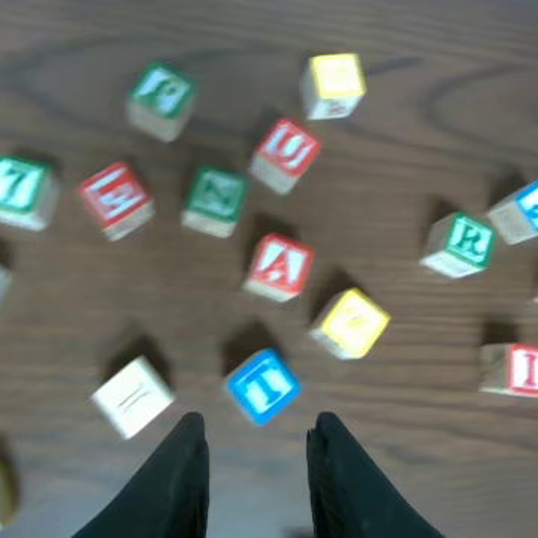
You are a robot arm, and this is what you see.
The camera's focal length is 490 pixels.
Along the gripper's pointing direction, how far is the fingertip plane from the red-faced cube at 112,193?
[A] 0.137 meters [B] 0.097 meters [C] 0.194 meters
C

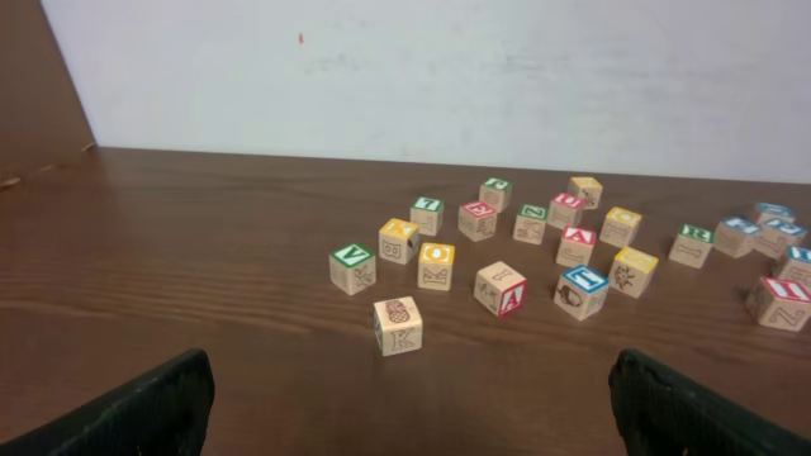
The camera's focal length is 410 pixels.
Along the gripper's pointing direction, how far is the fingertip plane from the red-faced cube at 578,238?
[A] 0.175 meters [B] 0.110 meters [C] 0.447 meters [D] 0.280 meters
D

